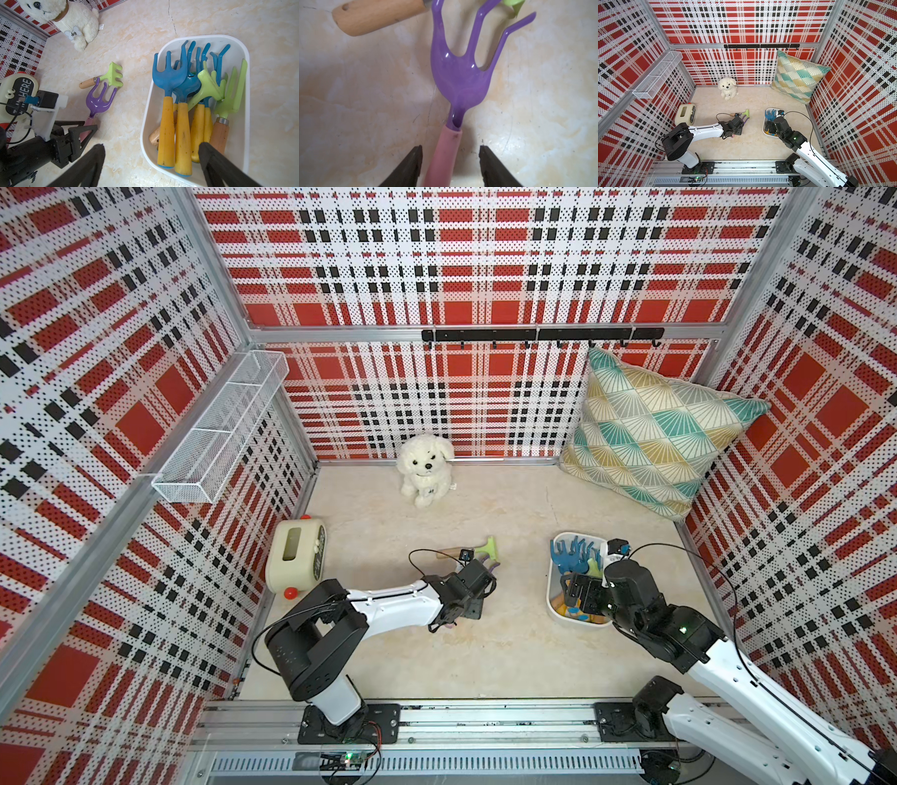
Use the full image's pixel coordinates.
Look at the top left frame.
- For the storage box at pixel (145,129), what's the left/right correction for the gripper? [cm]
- Close to 1.1 cm left.
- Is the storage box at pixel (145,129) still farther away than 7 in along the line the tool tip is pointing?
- No
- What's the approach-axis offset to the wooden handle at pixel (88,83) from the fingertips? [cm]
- 26.9 cm more.
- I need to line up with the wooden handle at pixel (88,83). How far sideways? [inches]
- 8.5 in left.
